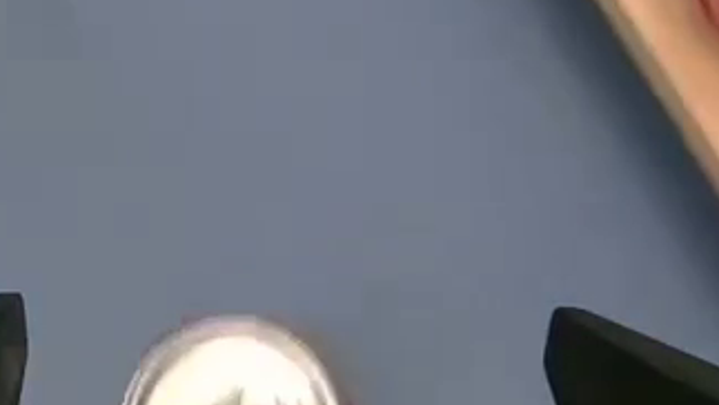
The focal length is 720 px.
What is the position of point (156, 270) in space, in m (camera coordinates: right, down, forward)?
(-0.086, 0.029, 0.296)

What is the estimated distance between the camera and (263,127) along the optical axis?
0.312m

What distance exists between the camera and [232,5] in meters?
0.326

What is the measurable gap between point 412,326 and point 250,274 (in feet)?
0.224

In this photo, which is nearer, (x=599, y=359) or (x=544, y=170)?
(x=599, y=359)

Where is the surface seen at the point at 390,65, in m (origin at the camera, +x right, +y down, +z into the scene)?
(0.012, -0.059, 0.321)

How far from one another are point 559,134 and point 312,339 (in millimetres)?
132

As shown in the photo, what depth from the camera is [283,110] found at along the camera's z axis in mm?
314

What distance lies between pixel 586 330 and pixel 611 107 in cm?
23.5

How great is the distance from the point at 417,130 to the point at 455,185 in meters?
0.028

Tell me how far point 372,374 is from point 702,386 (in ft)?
0.692

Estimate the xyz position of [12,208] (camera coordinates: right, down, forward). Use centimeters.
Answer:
(-15.4, 0.2, 30.0)

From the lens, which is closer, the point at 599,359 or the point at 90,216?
the point at 599,359

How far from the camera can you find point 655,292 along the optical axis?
0.301 meters

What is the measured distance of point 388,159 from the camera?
1.020 feet

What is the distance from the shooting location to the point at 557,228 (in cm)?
30.6

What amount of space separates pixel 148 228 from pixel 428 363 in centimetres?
12.8

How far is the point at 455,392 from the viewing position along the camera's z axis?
0.948 feet

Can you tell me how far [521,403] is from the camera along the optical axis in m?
0.289

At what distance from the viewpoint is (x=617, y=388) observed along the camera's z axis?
9.6 centimetres

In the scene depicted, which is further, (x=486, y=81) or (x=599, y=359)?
(x=486, y=81)
